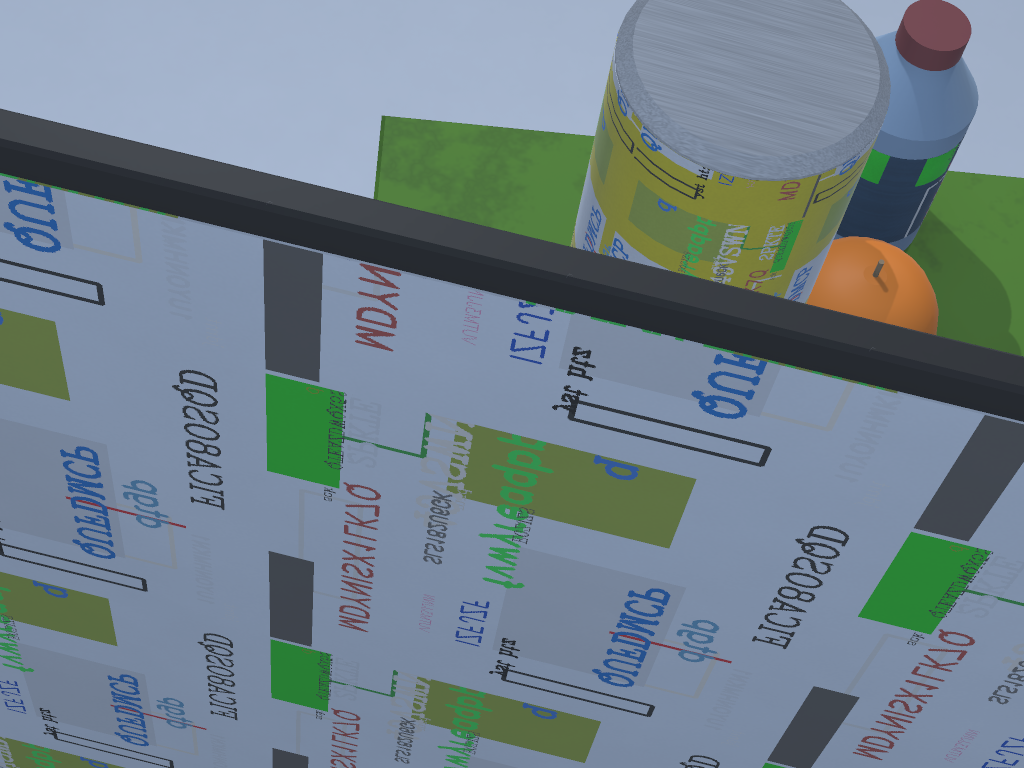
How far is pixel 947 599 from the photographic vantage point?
0.39 metres

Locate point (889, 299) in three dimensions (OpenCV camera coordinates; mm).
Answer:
(164, -37, 811)

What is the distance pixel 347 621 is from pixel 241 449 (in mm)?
79

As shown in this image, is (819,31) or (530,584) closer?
(530,584)

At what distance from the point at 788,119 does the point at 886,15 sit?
183.8 cm

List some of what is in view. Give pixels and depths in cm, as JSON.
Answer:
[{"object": "can", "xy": [733, 139], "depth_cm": 47.5}]

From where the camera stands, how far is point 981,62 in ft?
7.27

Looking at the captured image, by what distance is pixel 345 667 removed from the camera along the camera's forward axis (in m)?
0.49

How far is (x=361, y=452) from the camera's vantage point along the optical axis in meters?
0.39

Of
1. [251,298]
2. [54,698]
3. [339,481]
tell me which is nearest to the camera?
[251,298]

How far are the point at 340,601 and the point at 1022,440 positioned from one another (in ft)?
0.61

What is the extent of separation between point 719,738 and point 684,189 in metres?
0.14

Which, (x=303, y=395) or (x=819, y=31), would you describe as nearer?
(x=303, y=395)

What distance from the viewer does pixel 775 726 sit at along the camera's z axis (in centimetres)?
45.9

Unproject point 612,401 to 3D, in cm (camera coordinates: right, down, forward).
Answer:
(1.9, 0.3, 35.2)

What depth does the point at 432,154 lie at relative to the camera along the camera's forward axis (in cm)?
91.1

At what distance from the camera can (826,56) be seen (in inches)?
19.40

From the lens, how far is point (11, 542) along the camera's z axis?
0.47 m
